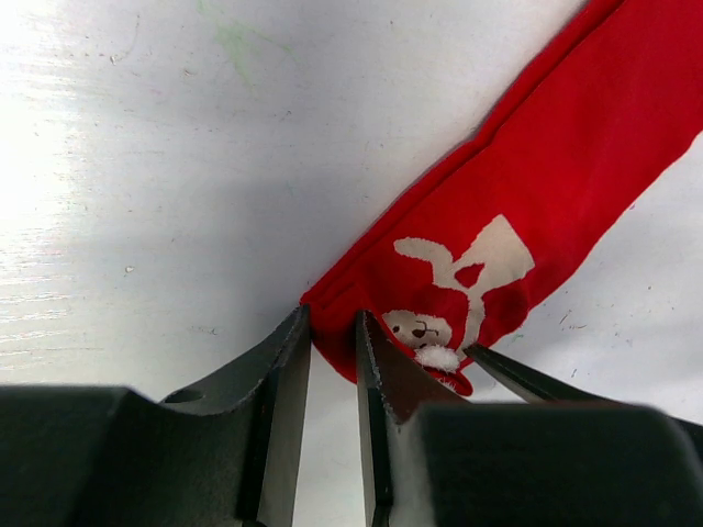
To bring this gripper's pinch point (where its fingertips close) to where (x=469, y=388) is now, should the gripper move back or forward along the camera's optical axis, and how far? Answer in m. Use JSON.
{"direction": "forward", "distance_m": 0.038}

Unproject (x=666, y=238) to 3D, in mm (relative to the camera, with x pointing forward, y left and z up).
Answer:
(224, -167, 15)

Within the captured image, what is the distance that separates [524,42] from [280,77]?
0.082 meters

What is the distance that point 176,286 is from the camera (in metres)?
0.130

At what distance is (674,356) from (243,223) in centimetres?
32.0

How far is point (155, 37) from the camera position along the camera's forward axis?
9.9 cm

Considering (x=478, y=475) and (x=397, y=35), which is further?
(x=397, y=35)

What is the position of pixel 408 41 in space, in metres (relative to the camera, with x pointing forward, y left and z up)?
(0.122, -0.017, 0.065)

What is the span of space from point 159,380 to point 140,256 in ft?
0.153

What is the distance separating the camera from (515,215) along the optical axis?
0.517ft

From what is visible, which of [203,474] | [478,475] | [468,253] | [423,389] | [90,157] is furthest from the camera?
[468,253]

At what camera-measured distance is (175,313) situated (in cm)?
13.4

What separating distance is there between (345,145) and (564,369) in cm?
19.5

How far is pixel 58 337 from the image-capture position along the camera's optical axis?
123 millimetres

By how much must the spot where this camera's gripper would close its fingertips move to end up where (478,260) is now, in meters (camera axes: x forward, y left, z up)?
(0.012, -0.054, 0.020)

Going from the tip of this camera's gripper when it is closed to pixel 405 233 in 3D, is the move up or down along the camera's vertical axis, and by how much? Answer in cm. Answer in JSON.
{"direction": "up", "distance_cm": 2.9}

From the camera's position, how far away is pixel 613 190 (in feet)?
0.571

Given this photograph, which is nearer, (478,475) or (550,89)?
(478,475)

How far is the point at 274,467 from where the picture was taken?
94mm

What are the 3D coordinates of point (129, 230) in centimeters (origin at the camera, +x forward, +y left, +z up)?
(11.7, 6.0, 1.0)

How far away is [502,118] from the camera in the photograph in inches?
5.69

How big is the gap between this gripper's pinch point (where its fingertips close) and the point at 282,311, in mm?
18

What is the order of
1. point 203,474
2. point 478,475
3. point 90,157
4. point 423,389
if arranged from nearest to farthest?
point 478,475
point 203,474
point 423,389
point 90,157

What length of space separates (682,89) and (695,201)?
0.084m

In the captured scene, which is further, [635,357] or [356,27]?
[635,357]

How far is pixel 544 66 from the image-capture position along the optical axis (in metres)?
0.141

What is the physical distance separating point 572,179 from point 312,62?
0.107 metres
